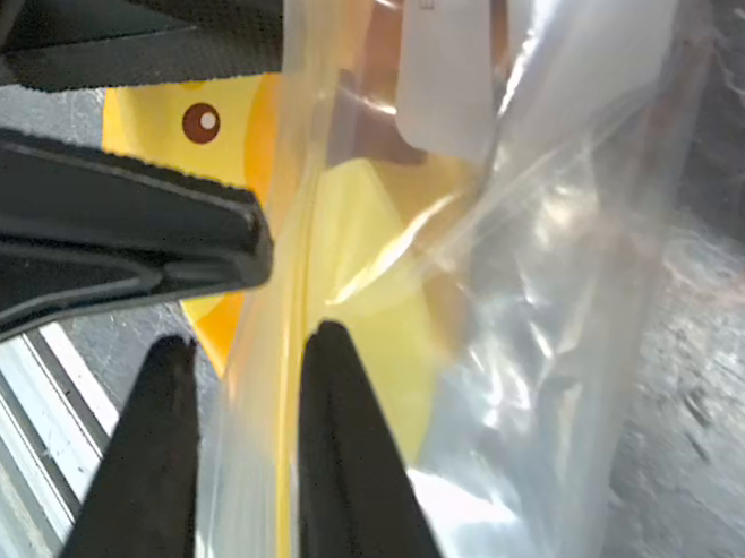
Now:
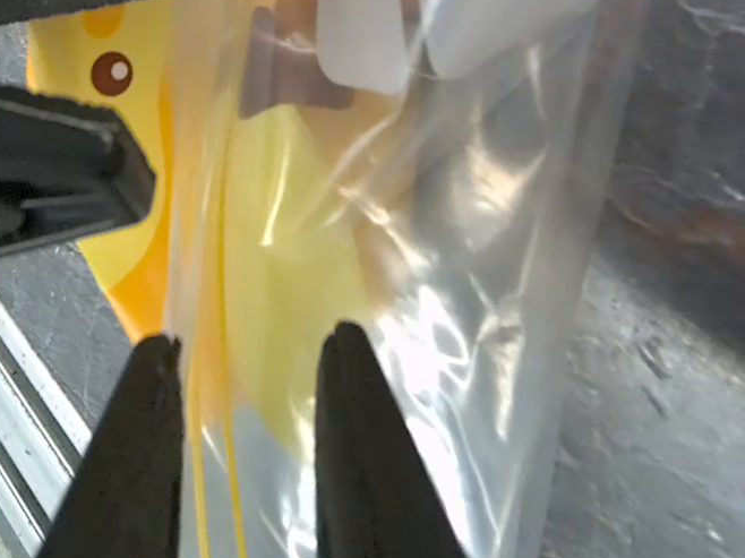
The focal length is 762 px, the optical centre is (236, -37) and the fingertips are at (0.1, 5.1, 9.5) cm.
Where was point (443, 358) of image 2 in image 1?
[505, 401]
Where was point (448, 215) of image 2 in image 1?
[513, 270]
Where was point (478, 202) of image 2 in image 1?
[540, 257]
